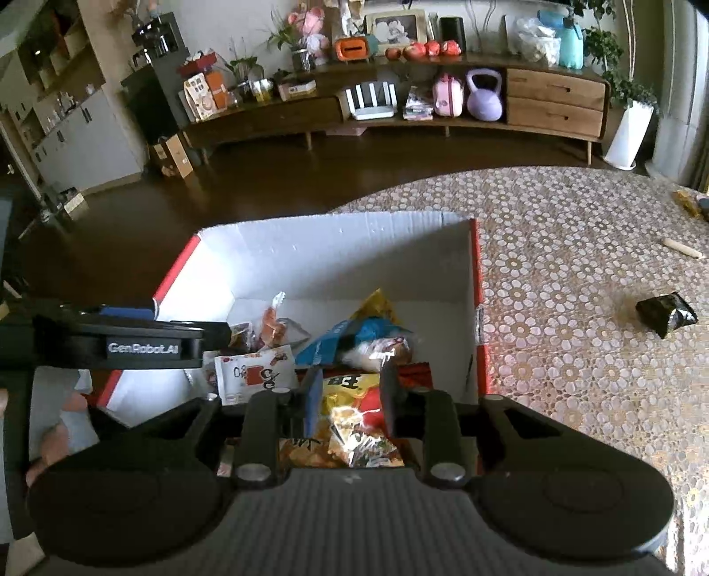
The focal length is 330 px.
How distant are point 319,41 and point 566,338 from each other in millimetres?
1941

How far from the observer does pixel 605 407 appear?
0.728 ft

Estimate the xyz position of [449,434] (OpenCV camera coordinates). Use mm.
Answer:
(22, 31, 69)

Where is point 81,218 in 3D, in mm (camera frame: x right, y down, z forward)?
(-2666, -774, 2418)

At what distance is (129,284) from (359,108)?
155.4 cm

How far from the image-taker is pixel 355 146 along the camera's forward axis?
1748 millimetres

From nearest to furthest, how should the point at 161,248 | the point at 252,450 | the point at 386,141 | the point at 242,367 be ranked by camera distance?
the point at 252,450 → the point at 242,367 → the point at 161,248 → the point at 386,141

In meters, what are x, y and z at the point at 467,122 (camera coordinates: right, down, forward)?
(0.575, -0.858, 1.403)

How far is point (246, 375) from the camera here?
263 mm

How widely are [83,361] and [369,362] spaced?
0.581 feet

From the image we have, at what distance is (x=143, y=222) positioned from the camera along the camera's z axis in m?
1.822

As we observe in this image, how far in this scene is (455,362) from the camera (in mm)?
290

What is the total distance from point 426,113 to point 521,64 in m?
0.560

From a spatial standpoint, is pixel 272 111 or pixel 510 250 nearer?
pixel 510 250

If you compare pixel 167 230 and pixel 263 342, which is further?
pixel 167 230

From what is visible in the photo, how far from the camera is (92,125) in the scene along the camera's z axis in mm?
2009

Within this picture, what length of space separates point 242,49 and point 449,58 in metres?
1.358

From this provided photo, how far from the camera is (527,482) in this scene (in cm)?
4.8

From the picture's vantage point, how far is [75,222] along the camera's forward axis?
2423mm

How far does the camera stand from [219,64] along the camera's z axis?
177.3cm

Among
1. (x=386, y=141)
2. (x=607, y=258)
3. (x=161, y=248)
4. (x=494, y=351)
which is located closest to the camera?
(x=494, y=351)

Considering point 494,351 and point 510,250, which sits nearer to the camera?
point 494,351

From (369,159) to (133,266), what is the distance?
1.400 metres
